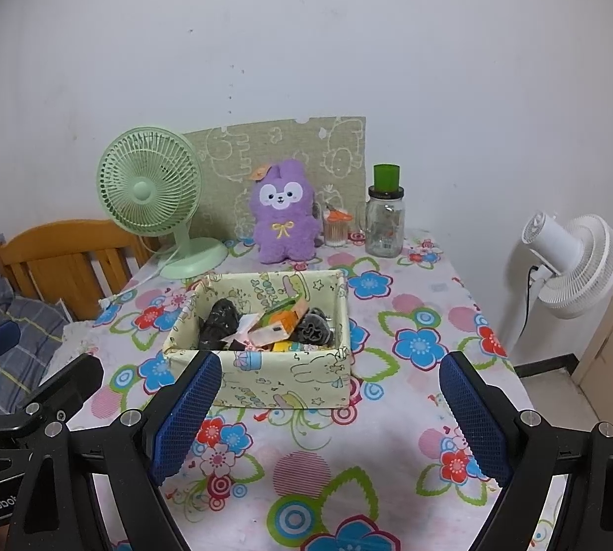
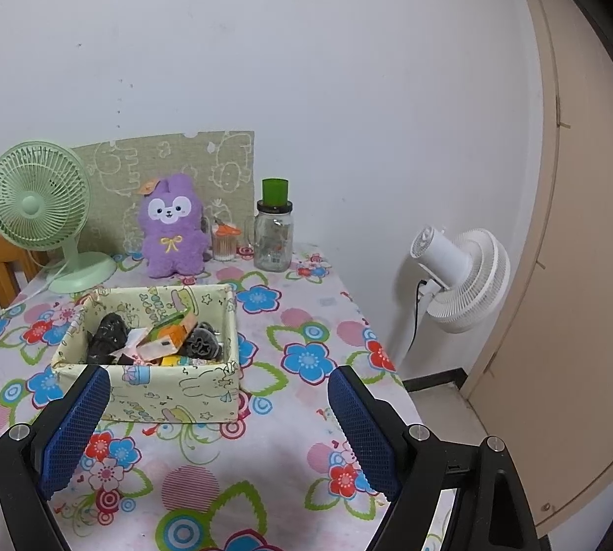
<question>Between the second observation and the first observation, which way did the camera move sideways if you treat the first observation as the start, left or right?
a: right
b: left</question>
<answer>a: right</answer>
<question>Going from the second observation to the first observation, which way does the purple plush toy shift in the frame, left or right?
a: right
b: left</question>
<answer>a: right</answer>
